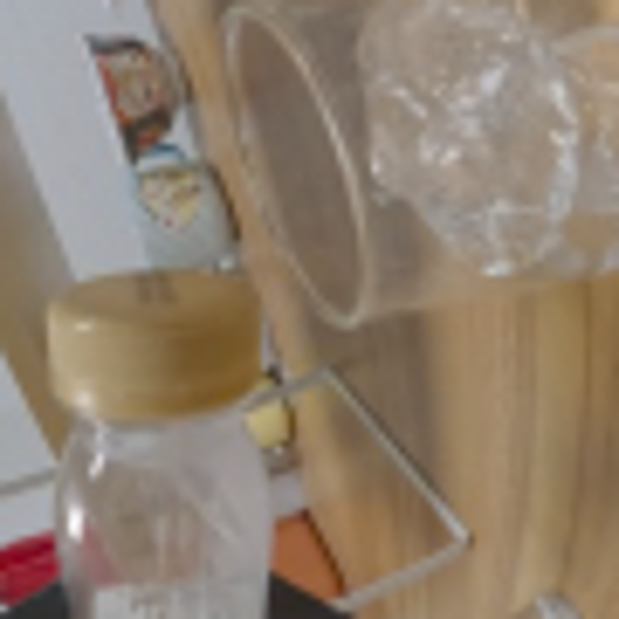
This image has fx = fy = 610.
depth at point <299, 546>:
0.774 m
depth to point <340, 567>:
0.727 m
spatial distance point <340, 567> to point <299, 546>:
0.073 m
